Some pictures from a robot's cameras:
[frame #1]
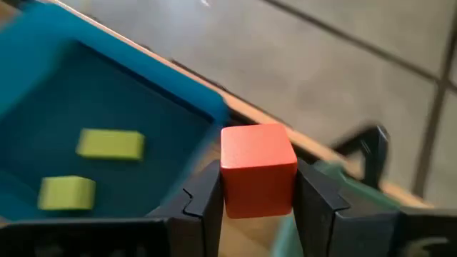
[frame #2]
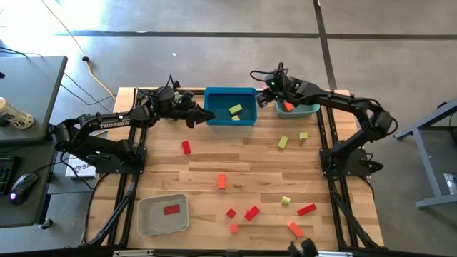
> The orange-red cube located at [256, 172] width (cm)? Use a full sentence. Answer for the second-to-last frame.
A gripper closing on the orange-red cube located at [256, 172] needs an opening of about 2.8 cm.
